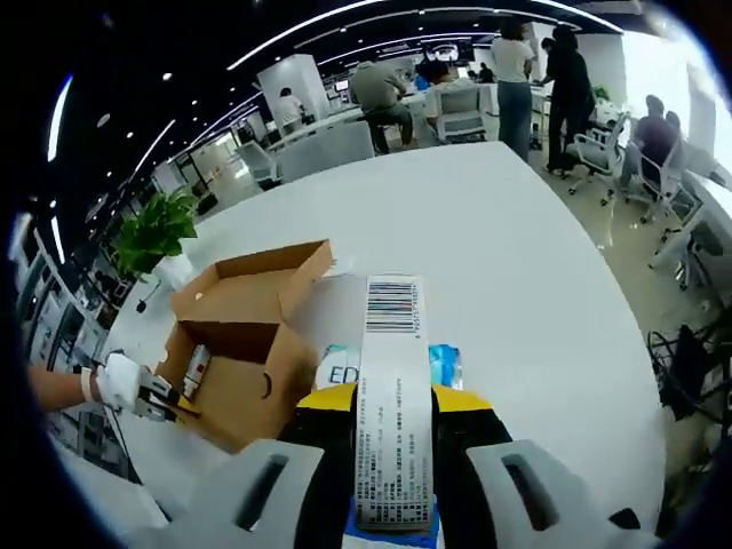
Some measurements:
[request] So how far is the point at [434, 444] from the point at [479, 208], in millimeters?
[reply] Looks like 453 millimeters.
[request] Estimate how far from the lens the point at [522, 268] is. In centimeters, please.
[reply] I'd estimate 31.5 centimeters.
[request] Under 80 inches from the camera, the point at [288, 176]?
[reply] Yep
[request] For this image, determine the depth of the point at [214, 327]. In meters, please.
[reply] I'd say 0.309 meters.
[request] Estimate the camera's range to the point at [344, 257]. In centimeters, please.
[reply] Around 43.8 centimeters.
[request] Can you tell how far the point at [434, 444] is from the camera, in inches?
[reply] 2.8 inches.
